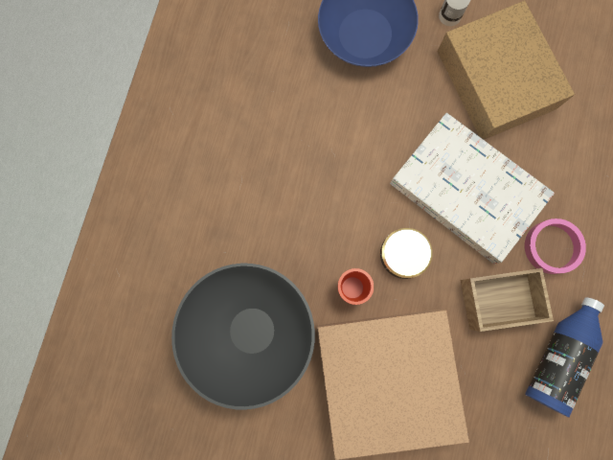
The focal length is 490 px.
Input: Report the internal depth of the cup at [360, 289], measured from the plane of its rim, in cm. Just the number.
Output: 7.1
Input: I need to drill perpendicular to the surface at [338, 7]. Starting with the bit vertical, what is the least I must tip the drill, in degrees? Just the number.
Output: 46
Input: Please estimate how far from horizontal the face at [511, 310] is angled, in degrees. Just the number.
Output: 0
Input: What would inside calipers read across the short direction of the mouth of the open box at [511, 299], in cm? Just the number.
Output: 7.4
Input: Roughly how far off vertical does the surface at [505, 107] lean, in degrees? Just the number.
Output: 90
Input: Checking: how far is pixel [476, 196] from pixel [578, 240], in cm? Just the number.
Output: 19.0
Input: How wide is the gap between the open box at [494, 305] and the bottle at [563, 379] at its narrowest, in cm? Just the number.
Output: 2.0
